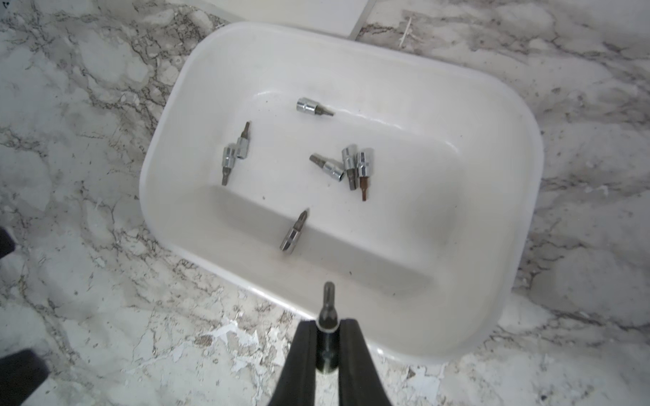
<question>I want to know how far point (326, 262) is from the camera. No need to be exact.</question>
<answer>~0.21 metres</answer>
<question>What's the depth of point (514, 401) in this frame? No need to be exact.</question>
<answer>~0.18 metres</answer>
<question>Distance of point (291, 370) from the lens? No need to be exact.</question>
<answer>~0.07 metres</answer>
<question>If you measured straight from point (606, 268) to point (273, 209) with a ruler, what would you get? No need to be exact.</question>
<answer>~0.26 metres</answer>
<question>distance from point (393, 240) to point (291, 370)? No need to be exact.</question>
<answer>~0.15 metres</answer>
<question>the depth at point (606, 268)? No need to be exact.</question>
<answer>~0.18 metres</answer>
